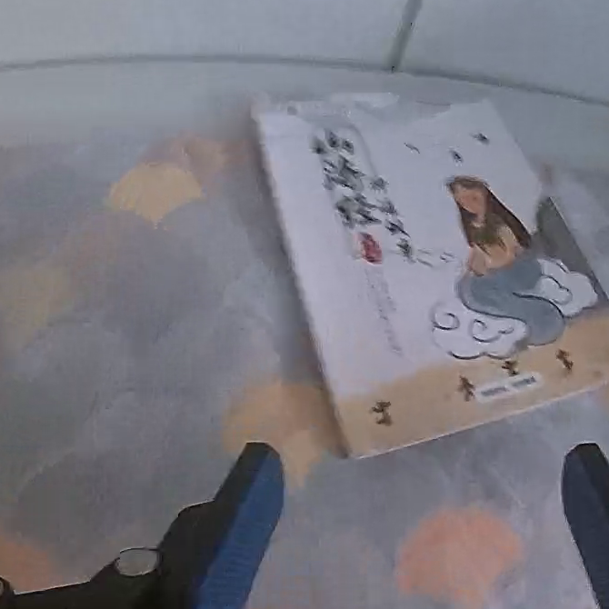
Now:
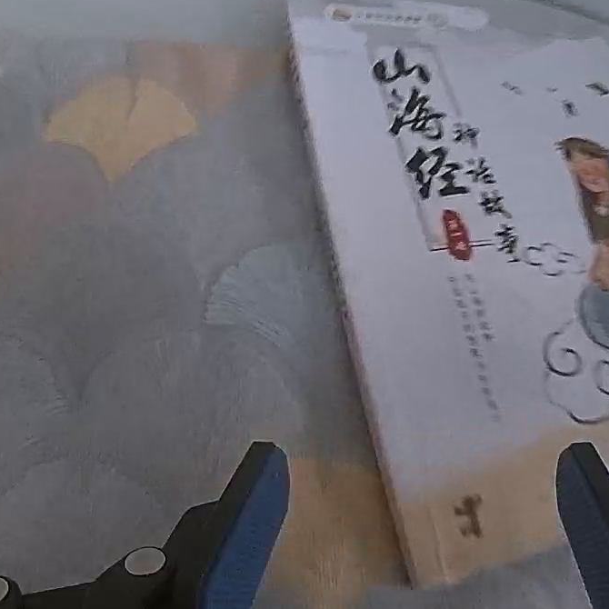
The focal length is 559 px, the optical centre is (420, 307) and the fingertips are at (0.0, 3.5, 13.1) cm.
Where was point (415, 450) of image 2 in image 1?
[346, 374]
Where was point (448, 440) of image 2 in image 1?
[368, 368]
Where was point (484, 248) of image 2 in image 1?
[389, 255]
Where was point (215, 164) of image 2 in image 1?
[215, 216]
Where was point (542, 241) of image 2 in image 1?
[431, 247]
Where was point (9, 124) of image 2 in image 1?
[71, 196]
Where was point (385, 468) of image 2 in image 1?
[328, 384]
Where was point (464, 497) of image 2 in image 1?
[378, 401]
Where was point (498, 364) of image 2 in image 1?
[400, 324]
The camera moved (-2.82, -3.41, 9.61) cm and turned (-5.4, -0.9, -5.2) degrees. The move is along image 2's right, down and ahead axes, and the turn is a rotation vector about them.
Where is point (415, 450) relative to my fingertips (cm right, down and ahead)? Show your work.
In image 1: (346, 374)
Lens distortion: small
Corrected for the turn = (346, 374) rotated by (5.4, 0.9, 5.2) degrees = (352, 314)
Shift in y = 314 - 450 = -136 px
Pixels from centre = 314 - 307 = 7 px
Depth = (focal length * move down - pixels from centre * move ahead) / shift = (559 * (-3.41) - 7 * 9.61) / (-136) = (-1906.19 - 67.27) / (-136) = -1973.46 / (-136) = 14.5 cm
Right of the camera = (x - centre x) * depth / focal length = (415 - 420) * 14.5 / 559 = -0.1 cm
Down from the camera = (y - centre y) * depth / focal length = (450 - 307) * 14.5 / 559 = 3.7 cm
From the fingertips = (right, down, depth) - fingertips = (-0.1, 3.7, 14.5) - (0.0, 3.5, 13.1) = (-0.1, 0.2, 1.4) cm
Is that point where the fingertips would close? maybe
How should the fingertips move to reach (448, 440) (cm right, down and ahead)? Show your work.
In image 1: (368, 368)
Lens distortion: small
Corrected for the turn = (368, 368) rotated by (5.4, 0.9, 5.2) degrees = (374, 311)
Shift in y = 311 - 440 = -129 px
Pixels from centre = 311 - 307 = 4 px
Depth = (focal length * move down - pixels from centre * move ahead) / shift = (559 * (-3.41) - 4 * 9.61) / (-129) = (-1906.19 - 38.44) / (-129) = -1944.63 / (-129) = 15.1 cm
Right of the camera = (x - centre x) * depth / focal length = (448 - 420) * 15.1 / 559 = 0.8 cm
Down from the camera = (y - centre y) * depth / focal length = (440 - 307) * 15.1 / 559 = 3.6 cm
From the fingertips = (right, down, depth) - fingertips = (0.8, 3.6, 15.1) - (0.0, 3.5, 13.1) = (0.8, 0.1, 2.0) cm
Is that point where the fingertips would close? no
